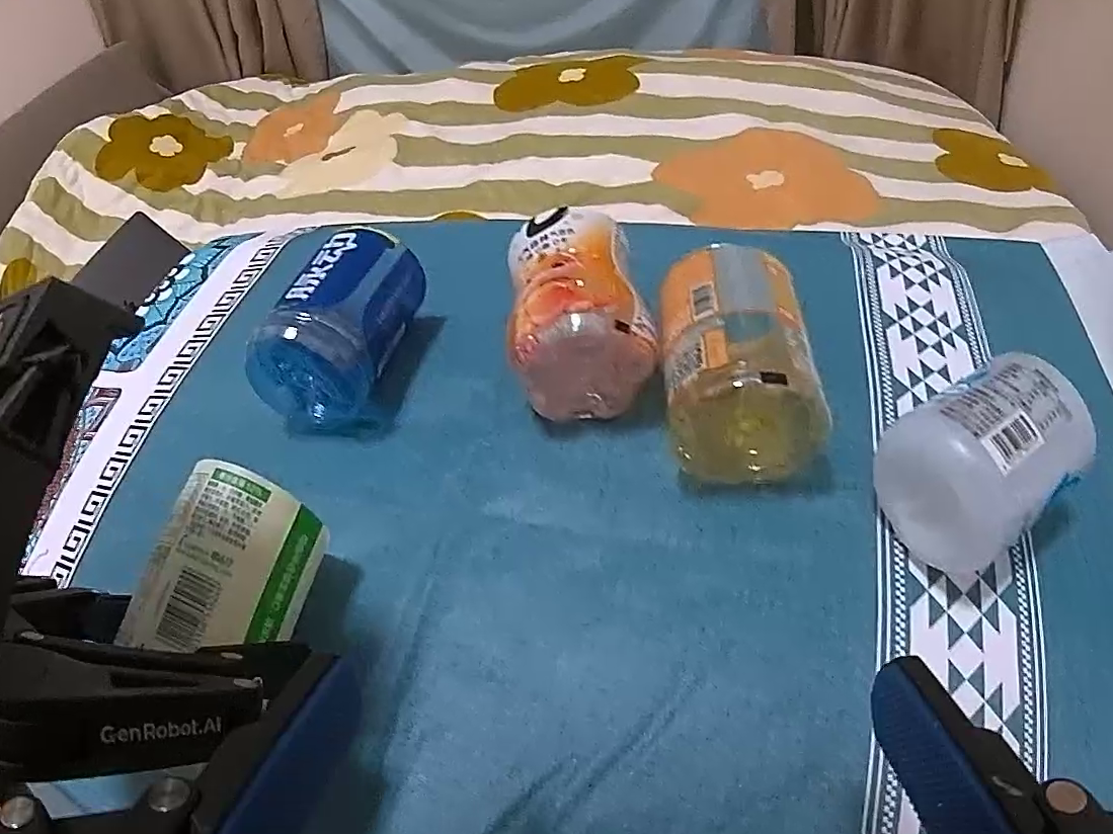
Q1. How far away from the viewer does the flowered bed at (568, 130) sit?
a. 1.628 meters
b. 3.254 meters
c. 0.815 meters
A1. c

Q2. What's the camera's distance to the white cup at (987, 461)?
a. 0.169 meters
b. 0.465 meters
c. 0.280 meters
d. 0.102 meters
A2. a

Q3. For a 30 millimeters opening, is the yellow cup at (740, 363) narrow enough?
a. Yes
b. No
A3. b

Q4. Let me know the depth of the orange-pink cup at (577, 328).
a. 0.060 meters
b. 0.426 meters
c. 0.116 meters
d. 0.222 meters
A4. d

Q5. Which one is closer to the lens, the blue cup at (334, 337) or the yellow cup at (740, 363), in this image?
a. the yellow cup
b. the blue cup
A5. a

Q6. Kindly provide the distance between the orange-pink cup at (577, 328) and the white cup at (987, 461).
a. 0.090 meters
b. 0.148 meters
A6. b

